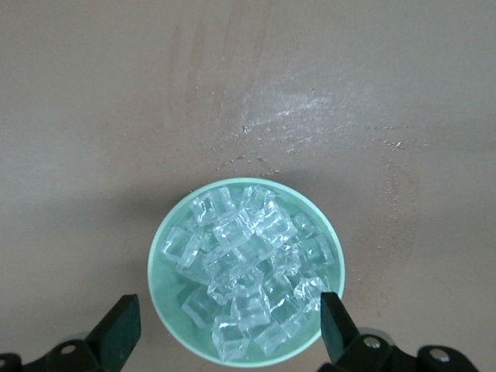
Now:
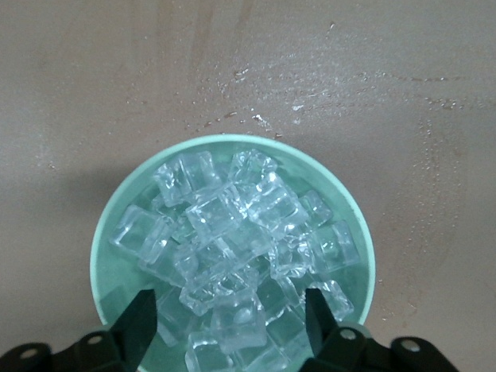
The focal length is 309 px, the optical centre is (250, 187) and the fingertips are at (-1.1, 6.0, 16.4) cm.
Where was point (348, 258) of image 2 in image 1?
[327, 260]
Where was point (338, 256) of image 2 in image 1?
[319, 259]
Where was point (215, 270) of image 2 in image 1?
[232, 271]
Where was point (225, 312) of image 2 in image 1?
[240, 301]
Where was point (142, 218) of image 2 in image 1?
[180, 235]
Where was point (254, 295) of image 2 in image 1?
[261, 288]
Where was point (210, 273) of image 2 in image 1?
[229, 273]
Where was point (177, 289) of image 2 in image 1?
[205, 286]
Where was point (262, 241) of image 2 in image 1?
[266, 249]
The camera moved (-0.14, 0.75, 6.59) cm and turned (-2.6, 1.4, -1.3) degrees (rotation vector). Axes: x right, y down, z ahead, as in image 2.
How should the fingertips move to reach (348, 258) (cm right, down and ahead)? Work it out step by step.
Match in image 1: (327, 260)
Lens distortion: small
Without the rotation = (327, 260) rotated by (2.6, -1.4, 1.3) degrees = (317, 247)
Shift in x = 317 - 348 = -31 px
Pixels from centre = 317 - 250 = 67 px
Depth = (focal length * move right - pixels from centre * move ahead) / shift = (309 * (-0.14) - 67 * 6.59) / (-31) = (-43.26 - 441.53) / (-31) = -484.79 / (-31) = 15.6 cm
Right of the camera = (x - centre x) * depth / focal length = (348 - 250) * 15.6 / 309 = 4.9 cm
Down from the camera = (y - centre y) * depth / focal length = (258 - 187) * 15.6 / 309 = 3.6 cm
From the fingertips = (right, down, depth) - fingertips = (4.9, 3.6, 15.6) - (-1.1, 6.0, 16.4) = (6.0, -2.4, -0.8) cm
Between the fingers? no
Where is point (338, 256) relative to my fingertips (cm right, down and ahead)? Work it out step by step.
Match in image 1: (319, 259)
Lens distortion: small
Without the rotation = (319, 259) rotated by (2.6, -1.4, 1.3) degrees = (309, 245)
Shift in x = 309 - 338 = -29 px
Pixels from centre = 309 - 250 = 59 px
Depth = (focal length * move right - pixels from centre * move ahead) / shift = (309 * (-0.14) - 59 * 6.59) / (-29) = (-43.26 - 388.81) / (-29) = -432.07 / (-29) = 14.9 cm
Right of the camera = (x - centre x) * depth / focal length = (338 - 250) * 14.9 / 309 = 4.2 cm
Down from the camera = (y - centre y) * depth / focal length = (256 - 187) * 14.9 / 309 = 3.3 cm
From the fingertips = (right, down, depth) - fingertips = (4.2, 3.3, 14.9) - (-1.1, 6.0, 16.4) = (5.3, -2.7, -1.5) cm
Between the fingers? no
